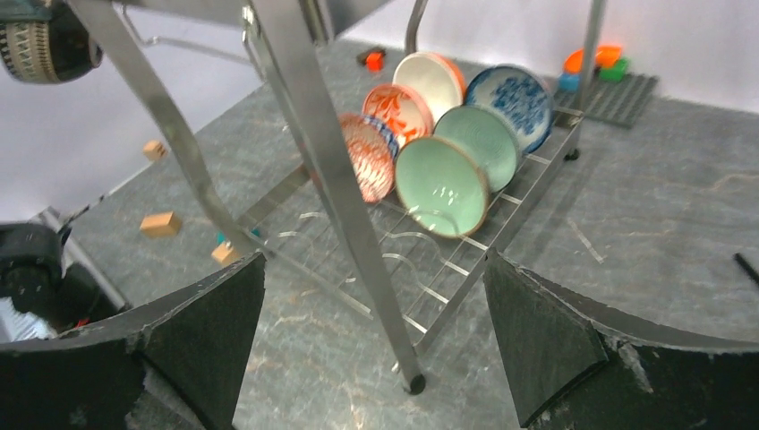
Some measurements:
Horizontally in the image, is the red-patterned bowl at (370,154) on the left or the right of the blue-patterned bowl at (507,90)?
left
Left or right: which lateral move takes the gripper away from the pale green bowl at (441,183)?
left
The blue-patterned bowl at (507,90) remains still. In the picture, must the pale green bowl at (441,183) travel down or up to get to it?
up
